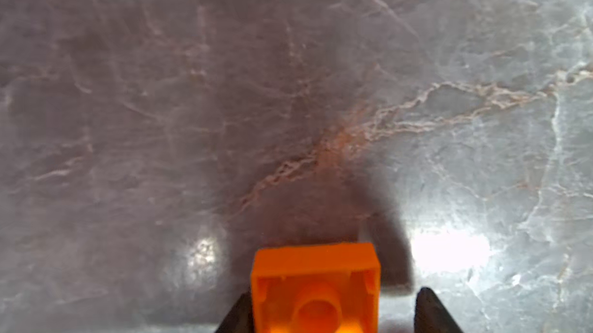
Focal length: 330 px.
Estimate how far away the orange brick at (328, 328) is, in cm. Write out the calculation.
True size ≈ 3.1 cm
Edges: (255, 328), (376, 328)
Size in pixels = 376 - 255 = 121 px
Depth = focal length · true size / size in pixels = 330 · 3.1 / 121 = 8.5 cm
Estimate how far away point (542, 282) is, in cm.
10.7
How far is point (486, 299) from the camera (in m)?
0.11
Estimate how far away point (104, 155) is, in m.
0.08
